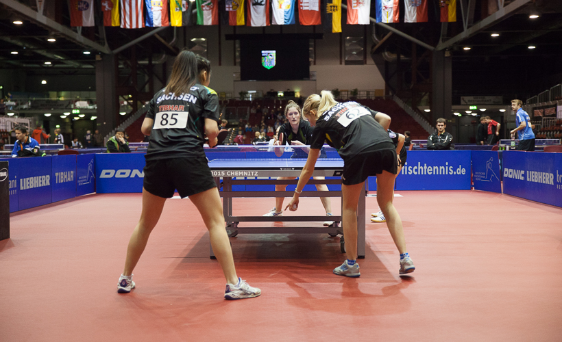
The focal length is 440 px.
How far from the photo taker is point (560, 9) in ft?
50.4

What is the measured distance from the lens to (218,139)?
3783 millimetres

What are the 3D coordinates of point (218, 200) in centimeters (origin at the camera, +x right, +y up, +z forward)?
(-46, -22, 320)

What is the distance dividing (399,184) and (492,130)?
539 centimetres

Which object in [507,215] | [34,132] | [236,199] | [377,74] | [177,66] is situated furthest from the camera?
[377,74]

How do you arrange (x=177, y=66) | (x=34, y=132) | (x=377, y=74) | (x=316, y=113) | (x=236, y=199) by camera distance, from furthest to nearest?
(x=377, y=74) > (x=34, y=132) > (x=236, y=199) > (x=316, y=113) > (x=177, y=66)

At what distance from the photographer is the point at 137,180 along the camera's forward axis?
10984 mm

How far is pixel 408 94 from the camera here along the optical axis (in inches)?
1237

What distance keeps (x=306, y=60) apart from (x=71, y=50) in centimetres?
1483

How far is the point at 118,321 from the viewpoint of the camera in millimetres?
2861

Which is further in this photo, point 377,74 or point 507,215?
point 377,74

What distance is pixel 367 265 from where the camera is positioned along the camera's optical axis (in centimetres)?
425

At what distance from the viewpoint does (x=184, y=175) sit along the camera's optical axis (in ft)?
10.0

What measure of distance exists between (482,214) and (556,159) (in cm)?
199

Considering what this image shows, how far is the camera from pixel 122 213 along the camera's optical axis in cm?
770

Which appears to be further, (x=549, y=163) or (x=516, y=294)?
(x=549, y=163)

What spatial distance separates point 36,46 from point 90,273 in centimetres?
2611

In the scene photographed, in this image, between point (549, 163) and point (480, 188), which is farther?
point (480, 188)

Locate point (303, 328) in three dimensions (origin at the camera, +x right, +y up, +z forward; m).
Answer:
(0.14, -0.98, 2.72)

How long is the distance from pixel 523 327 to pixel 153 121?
112 inches

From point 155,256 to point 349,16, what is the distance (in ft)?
56.5

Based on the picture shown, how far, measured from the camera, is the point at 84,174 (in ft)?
35.0

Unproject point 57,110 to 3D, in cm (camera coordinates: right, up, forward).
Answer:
(-1779, 484, 3503)
